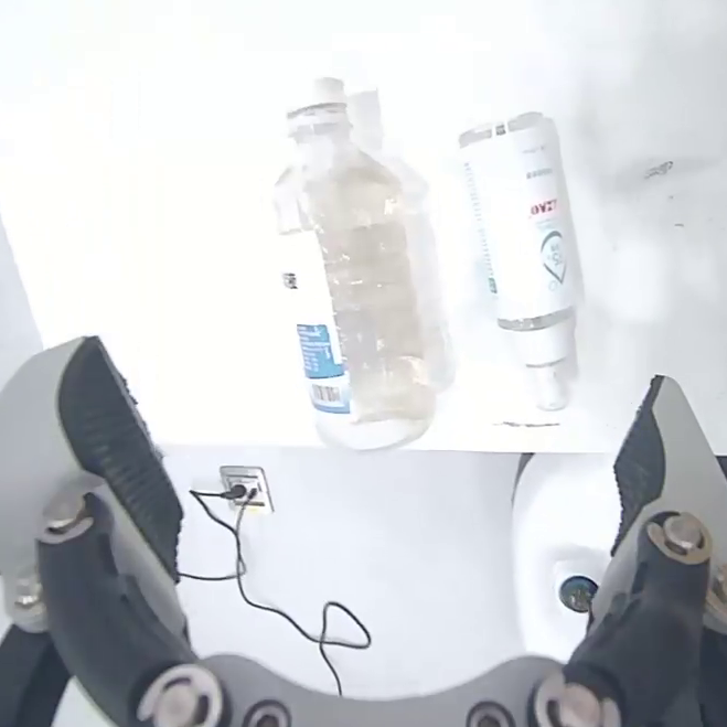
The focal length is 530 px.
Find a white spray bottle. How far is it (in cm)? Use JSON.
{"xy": [527, 231], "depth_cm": 23.5}
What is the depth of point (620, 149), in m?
0.245
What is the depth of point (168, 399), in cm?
38.3
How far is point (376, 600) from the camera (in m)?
1.183
